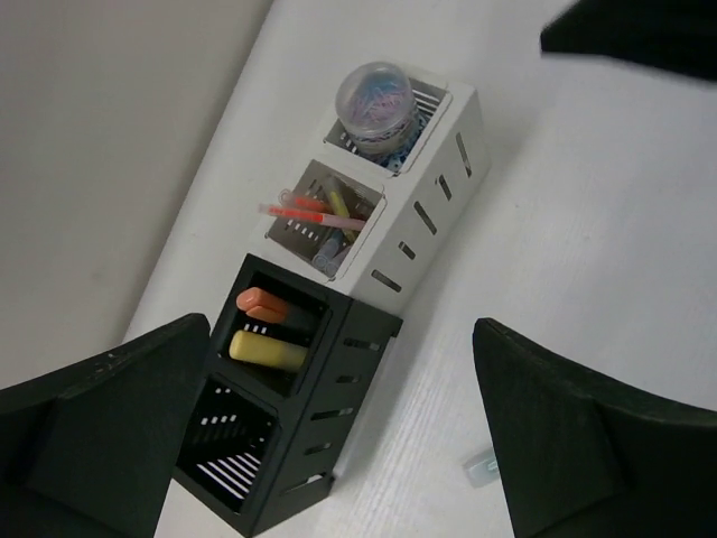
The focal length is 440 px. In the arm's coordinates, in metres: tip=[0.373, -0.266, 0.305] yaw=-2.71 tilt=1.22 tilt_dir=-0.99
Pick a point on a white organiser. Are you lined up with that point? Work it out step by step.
White organiser: at (417, 202)
Spot straight below the gripper: (461, 383)
Offset right in the picture ≈ -0.008 m
Offset up in the picture ≈ 0.127 m
Picture right, in the arm's axes = (cos(yaw), sin(yaw)) = (cos(-2.71), sin(-2.71)) = (-0.908, -0.418)
Picture up, in the arm's axes = (-sin(yaw), cos(yaw)) = (0.418, -0.908)
Move = offset right × picture right + offset up × picture up = -0.008 × (-0.908, -0.418) + 0.127 × (0.418, -0.908) = (0.060, -0.112) m
New position = tip + move = (0.373, -0.266) + (0.060, -0.112) = (0.433, -0.378) m
Distance to move = √(0.060² + (-0.112)²) = 0.127 m
Lined up (within 0.02 m)? 0.127 ≥ 0.02, so no
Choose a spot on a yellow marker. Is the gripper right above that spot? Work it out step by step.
Yellow marker: at (254, 348)
Spot straight below the gripper: (461, 383)
Offset right in the picture ≈ -0.144 m
Offset up in the picture ≈ 0.022 m
Picture right, in the arm's axes = (cos(yaw), sin(yaw)) = (cos(-2.71), sin(-2.71)) = (-0.908, -0.418)
Picture up, in the arm's axes = (-sin(yaw), cos(yaw)) = (0.418, -0.908)
Move = offset right × picture right + offset up × picture up = -0.144 × (-0.908, -0.418) + 0.022 × (0.418, -0.908) = (0.140, 0.040) m
New position = tip + move = (0.373, -0.266) + (0.140, 0.040) = (0.513, -0.226) m
Distance to move = √(0.140² + 0.040²) = 0.146 m
Lined up (within 0.02 m)? 0.146 ≥ 0.02, so no
